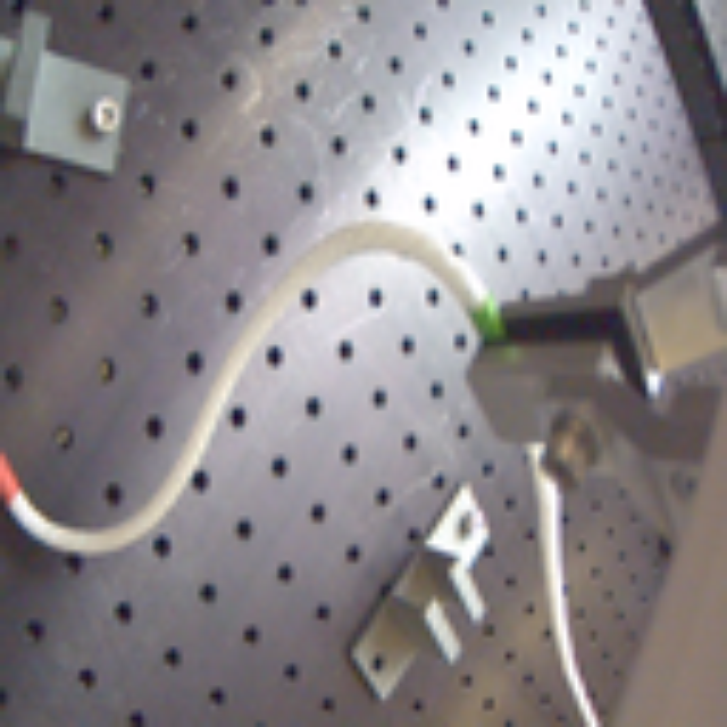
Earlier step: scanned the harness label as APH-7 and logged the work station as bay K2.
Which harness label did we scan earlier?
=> The harness label scanned was APH-7.
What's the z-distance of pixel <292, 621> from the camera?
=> About 25.2 centimeters.
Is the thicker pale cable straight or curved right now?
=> Curved, in an S shape
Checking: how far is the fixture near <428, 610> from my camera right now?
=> Roughly 25.8 centimeters.
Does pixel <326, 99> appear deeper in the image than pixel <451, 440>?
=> nope
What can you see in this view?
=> A perforated metal board with pale cables, metal brackets and a dark grey gripper-like part on the right.
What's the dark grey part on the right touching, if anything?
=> The green-marked end of a pale cable
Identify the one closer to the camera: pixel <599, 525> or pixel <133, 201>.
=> Pixel <133, 201>.
